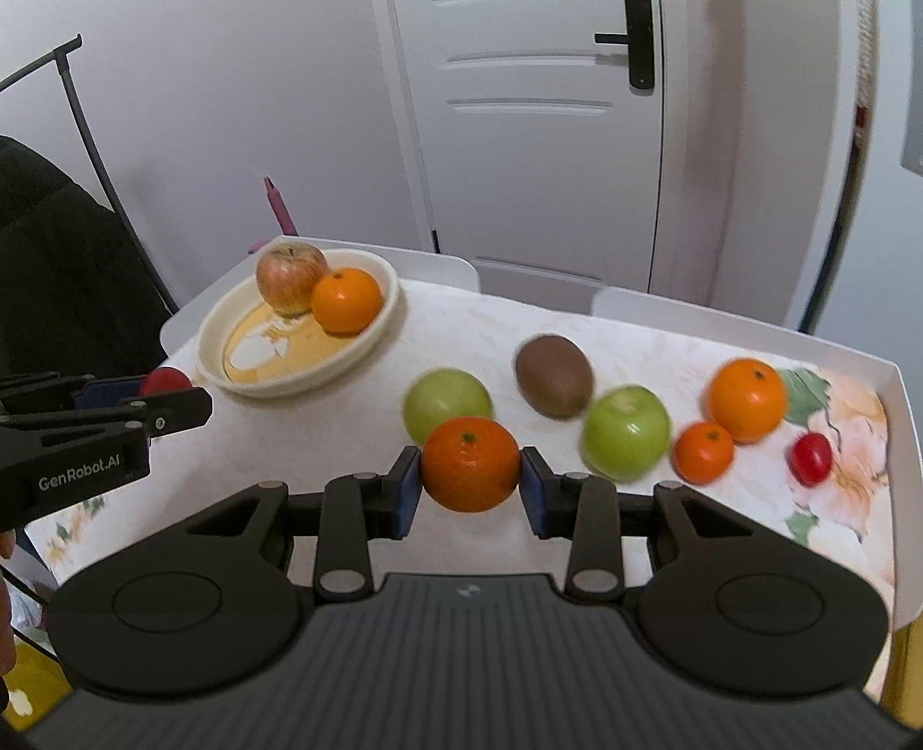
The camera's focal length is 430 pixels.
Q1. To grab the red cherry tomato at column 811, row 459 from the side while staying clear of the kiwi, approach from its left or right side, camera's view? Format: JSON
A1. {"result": "right"}

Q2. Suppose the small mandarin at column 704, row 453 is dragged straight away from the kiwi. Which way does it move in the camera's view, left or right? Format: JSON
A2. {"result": "right"}

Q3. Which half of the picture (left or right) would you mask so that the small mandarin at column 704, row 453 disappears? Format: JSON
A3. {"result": "right"}

